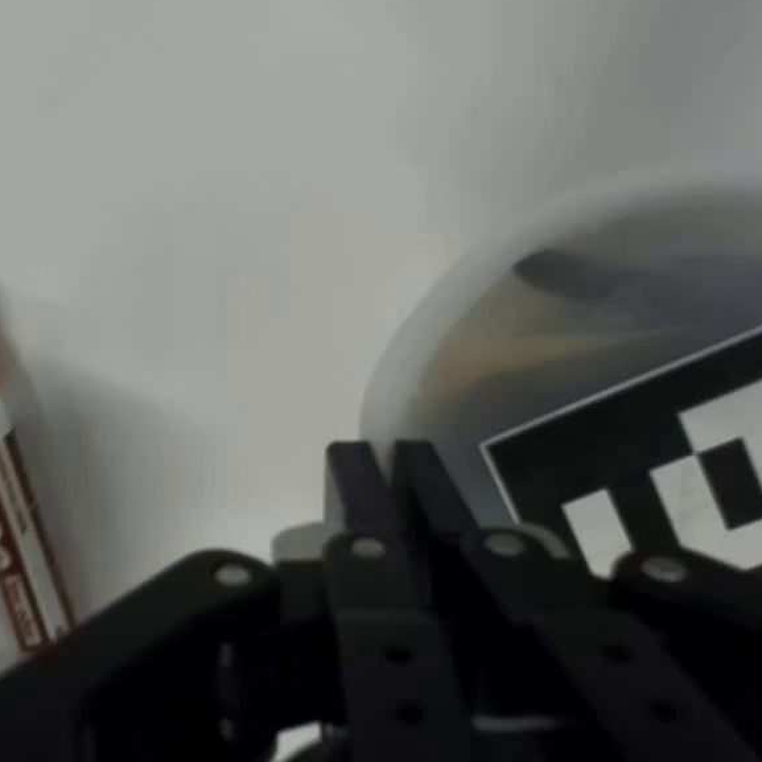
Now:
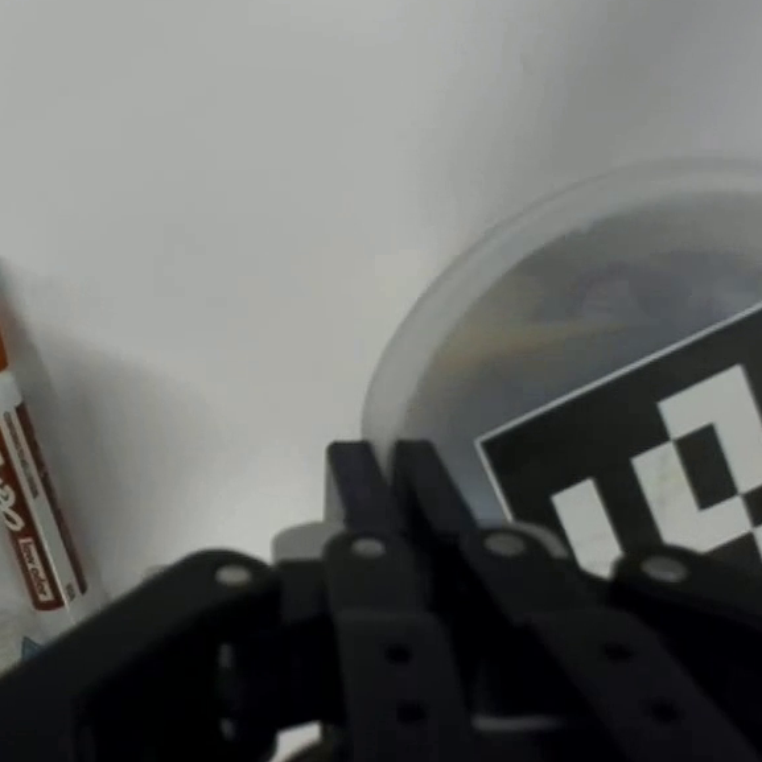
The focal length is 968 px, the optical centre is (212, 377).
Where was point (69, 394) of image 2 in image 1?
[61, 423]
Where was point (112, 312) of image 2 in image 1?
[108, 337]
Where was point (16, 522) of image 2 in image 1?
[2, 559]
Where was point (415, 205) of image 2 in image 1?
[431, 229]
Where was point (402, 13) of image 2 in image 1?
[420, 26]
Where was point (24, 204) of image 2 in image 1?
[16, 221]
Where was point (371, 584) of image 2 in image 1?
on the gripper
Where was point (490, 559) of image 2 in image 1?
on the gripper
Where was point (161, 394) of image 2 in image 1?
[158, 425]
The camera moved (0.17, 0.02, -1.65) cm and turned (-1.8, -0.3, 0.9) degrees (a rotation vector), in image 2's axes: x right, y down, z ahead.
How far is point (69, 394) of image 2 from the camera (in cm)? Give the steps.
Same point in image 1: (61, 423)
Lens distortion: small
Without the rotation = (61, 423) rotated by (1.8, 0.3, -0.9) degrees = (67, 395)
Shift in x = 67 - 69 = -2 px, too small to triangulate
Depth by eye ≈ 30.0 cm
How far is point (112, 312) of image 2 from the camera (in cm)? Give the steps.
Same point in image 1: (108, 337)
Lens distortion: small
Without the rotation = (108, 337) rotated by (1.8, 0.3, -0.9) degrees = (112, 308)
Shift in y = 308 - 312 = -4 px, too small to triangulate
Depth by eye ≈ 28.8 cm
